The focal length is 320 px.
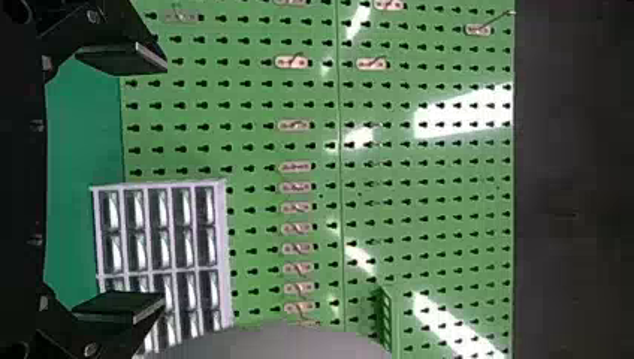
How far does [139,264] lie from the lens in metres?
0.592

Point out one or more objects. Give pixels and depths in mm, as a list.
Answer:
- wheel [277, 341]: 173 mm

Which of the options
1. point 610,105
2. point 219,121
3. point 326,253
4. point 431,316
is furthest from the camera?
point 610,105

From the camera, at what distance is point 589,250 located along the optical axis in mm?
1031

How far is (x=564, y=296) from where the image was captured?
1028 millimetres

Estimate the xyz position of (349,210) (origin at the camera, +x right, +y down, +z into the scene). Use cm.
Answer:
(8.4, 7.1, 81.4)

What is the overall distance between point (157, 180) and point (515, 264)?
104.0cm

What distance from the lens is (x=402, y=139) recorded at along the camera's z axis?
828 millimetres

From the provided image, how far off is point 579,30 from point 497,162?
1.684 feet

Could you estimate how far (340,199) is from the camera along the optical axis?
80.8 centimetres

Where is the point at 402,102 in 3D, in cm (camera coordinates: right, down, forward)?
(22.3, -20.4, 82.5)

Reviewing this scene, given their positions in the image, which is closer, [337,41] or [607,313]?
[337,41]

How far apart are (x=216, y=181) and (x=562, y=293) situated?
1.125 meters

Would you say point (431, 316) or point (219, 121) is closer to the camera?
point (219, 121)

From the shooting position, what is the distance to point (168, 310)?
0.603 m

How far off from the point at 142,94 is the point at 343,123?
0.465 metres

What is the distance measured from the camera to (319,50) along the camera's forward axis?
0.781m

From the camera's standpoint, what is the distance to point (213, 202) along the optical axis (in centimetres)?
60.7
